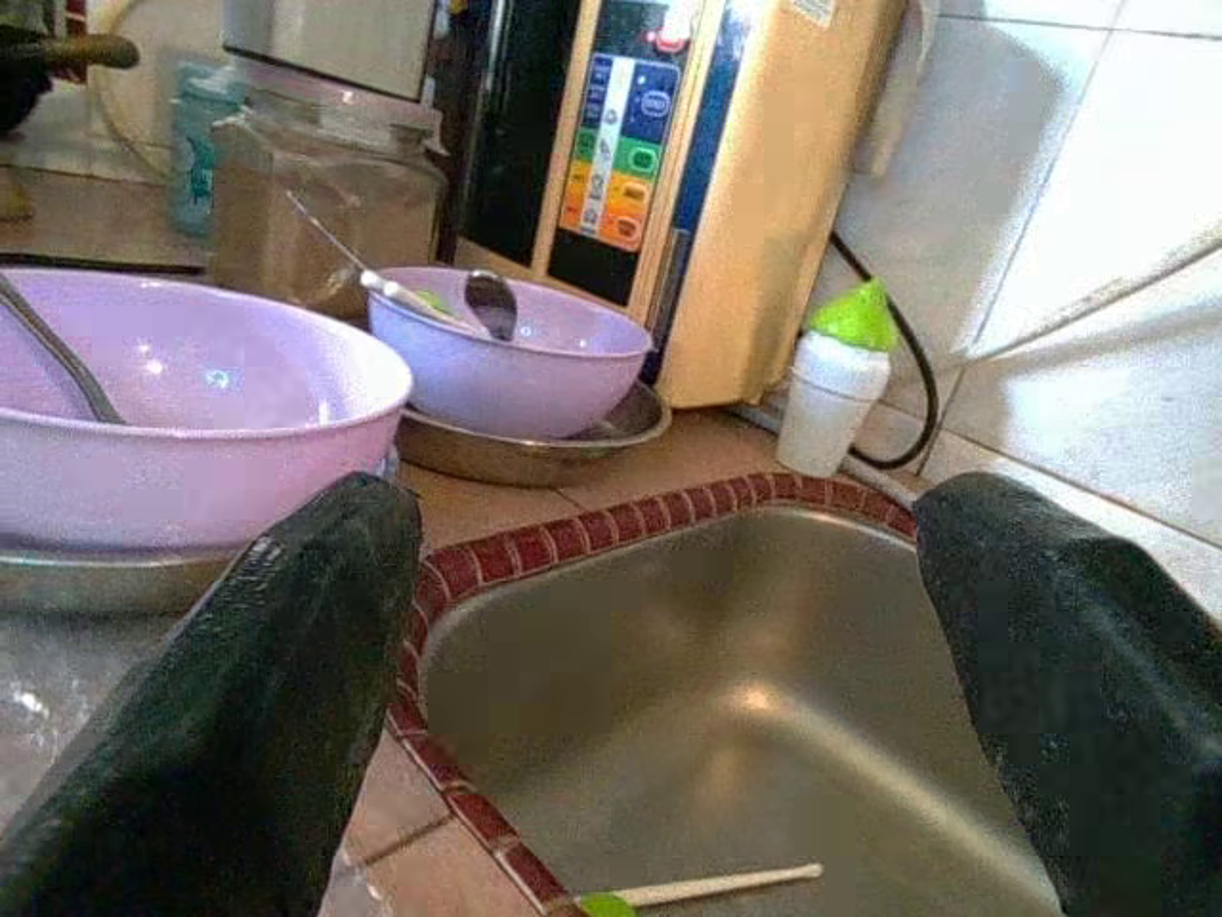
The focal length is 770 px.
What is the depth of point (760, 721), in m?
0.44
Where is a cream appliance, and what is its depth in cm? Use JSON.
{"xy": [663, 144], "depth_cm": 40.9}
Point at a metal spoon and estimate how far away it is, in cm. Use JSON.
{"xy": [489, 297], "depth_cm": 34.1}
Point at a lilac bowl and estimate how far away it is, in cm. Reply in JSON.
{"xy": [252, 400], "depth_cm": 27.0}
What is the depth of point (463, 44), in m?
0.52
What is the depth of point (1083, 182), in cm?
42.6
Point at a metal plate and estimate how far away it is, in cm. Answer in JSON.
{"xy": [434, 444], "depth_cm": 31.9}
